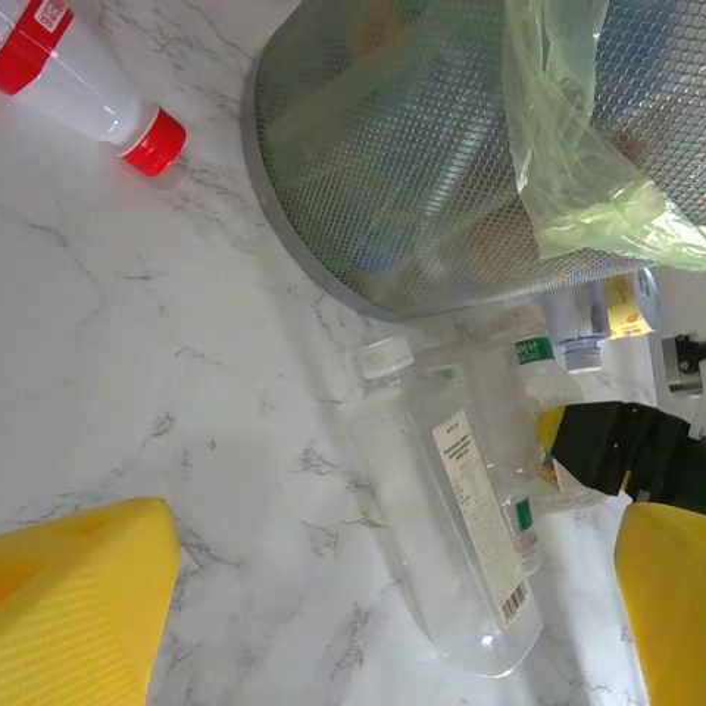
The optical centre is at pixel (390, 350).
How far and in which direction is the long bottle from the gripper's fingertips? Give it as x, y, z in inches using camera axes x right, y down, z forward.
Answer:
[1.5, 2.8, 8.9]
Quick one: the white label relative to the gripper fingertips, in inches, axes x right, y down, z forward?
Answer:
[2.0, 2.1, 9.4]
